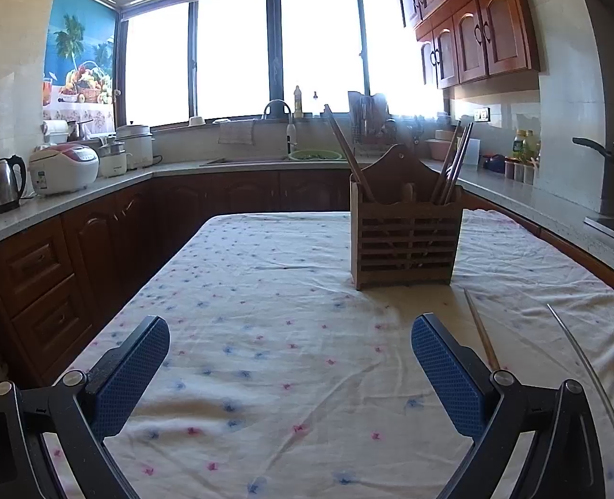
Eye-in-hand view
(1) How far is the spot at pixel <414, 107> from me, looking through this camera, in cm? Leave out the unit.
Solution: 192.3
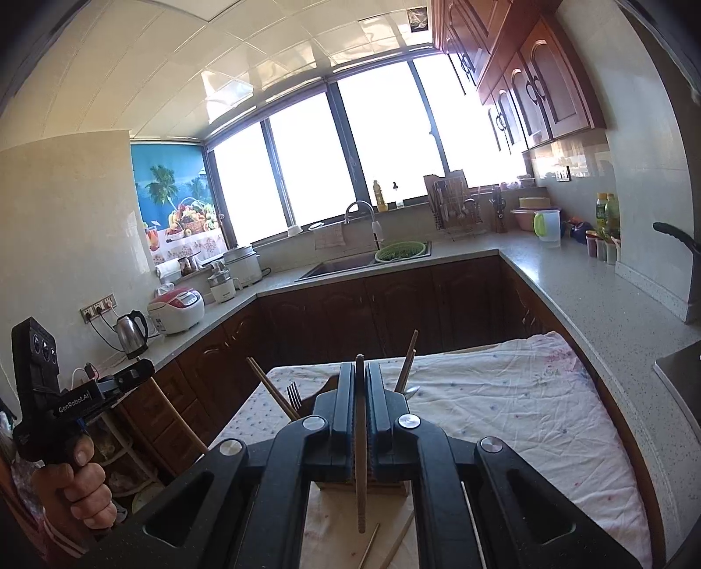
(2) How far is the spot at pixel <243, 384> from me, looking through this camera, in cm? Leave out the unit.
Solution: 139.7
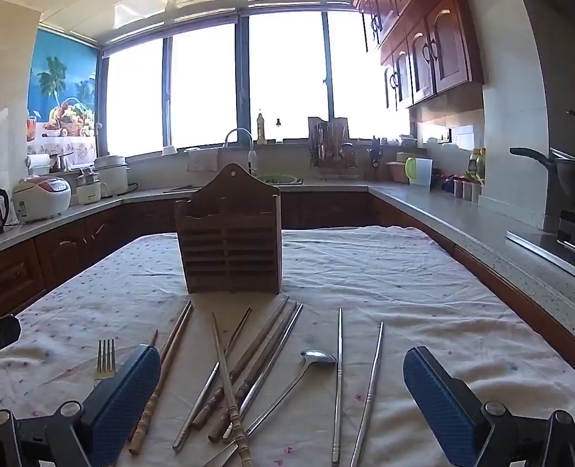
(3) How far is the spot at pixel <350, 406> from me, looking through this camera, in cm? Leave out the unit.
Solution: 19.7
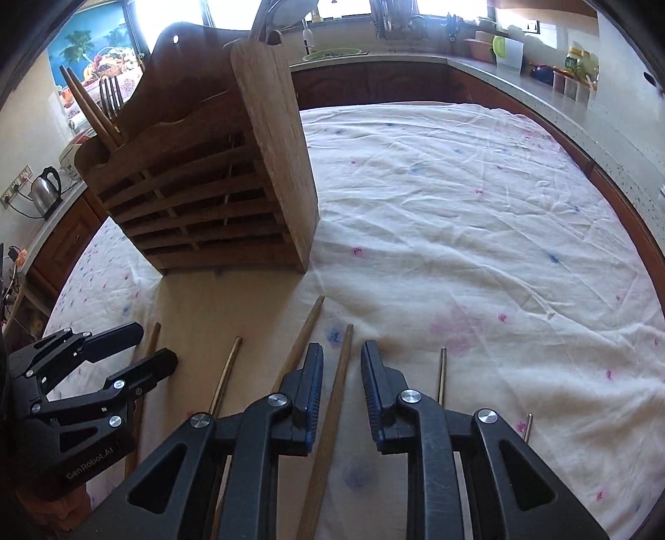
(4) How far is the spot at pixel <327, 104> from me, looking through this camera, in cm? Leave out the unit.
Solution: 96.7
